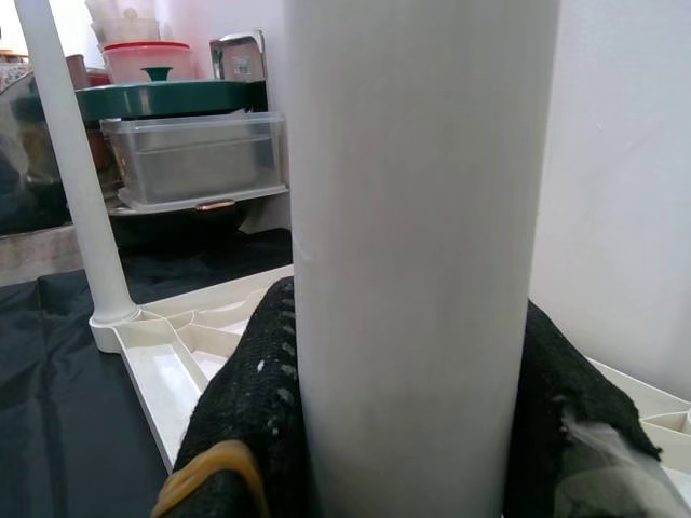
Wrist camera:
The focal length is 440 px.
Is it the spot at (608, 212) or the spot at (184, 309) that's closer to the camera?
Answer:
The spot at (608, 212), it seems.
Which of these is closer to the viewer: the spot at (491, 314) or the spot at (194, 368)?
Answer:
The spot at (491, 314) is closer.
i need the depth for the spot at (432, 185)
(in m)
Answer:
The depth is 0.05 metres.
